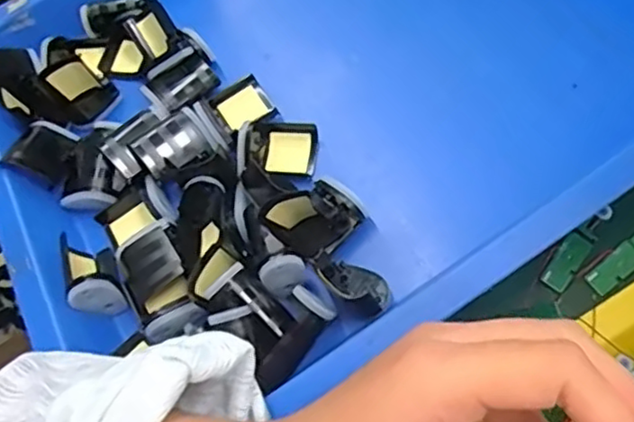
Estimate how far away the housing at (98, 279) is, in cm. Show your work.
Edge pixels: (63, 233), (126, 309)
True size ≈ 5.3 cm
Size in pixels = √((126 - 63)² + (309 - 233)²) = 99 px
Focal length ≈ 630 px
Distance from the camera = focal length · true size / size in pixels = 630 · 5.3 / 99 = 33.7 cm
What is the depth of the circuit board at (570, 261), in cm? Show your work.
Edge pixels: (586, 235), (547, 287)
True size ≈ 3.3 cm
Size in pixels = √((586 - 547)² + (287 - 235)²) = 65 px
Distance from the camera = focal length · true size / size in pixels = 630 · 3.3 / 65 = 32.0 cm
